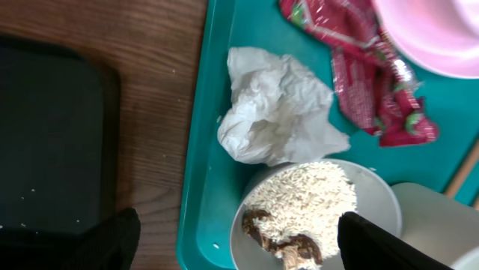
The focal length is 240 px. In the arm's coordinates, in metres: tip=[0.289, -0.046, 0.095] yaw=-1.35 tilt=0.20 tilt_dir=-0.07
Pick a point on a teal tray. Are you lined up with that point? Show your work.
Teal tray: at (247, 22)
Going straight down, the gripper lands at: (232, 157)
Error right in the image ≈ 0.012 m
Error up in the image ≈ 0.090 m
Image right, in the arm's axes = (cos(yaw), sin(yaw)) = (cos(-1.35), sin(-1.35)) = (0.219, -0.976)
Image up, in the arm's axes = (-sin(yaw), cos(yaw)) = (0.976, 0.219)
Move = error right · image right + error up · image up = 0.012 · (0.219, -0.976) + 0.090 · (0.976, 0.219) = (0.090, 0.008) m
Target = tip + move = (0.289, -0.046) + (0.090, 0.008) = (0.379, -0.038) m
Distance to move = √(0.090² + 0.008²) = 0.090 m
Lined up (within 0.02 m)? 0.090 ≥ 0.02, so no
